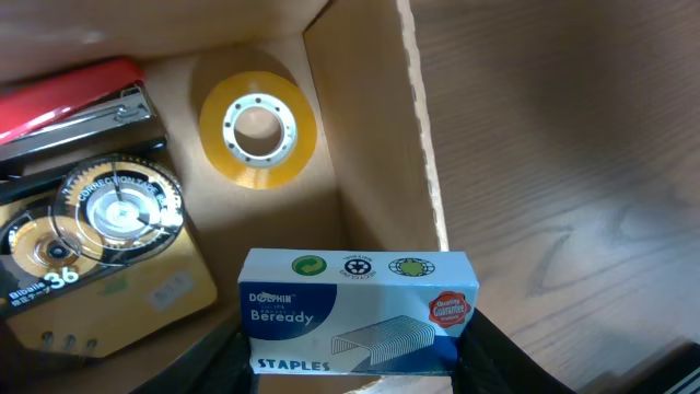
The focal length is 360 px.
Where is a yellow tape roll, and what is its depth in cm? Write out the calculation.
Position in the image: (254, 89)
Opposite edges: (208, 96), (306, 161)
Apparent size = sqrt((306 - 208)**2 + (161 - 96)**2) = 118 px
True size ~ 5.4 cm
Distance = focal length * true size / apparent size = 360 * 5.4 / 118 = 16.5 cm
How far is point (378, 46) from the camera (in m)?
0.115
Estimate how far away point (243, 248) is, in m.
0.193
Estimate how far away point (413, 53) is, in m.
0.103
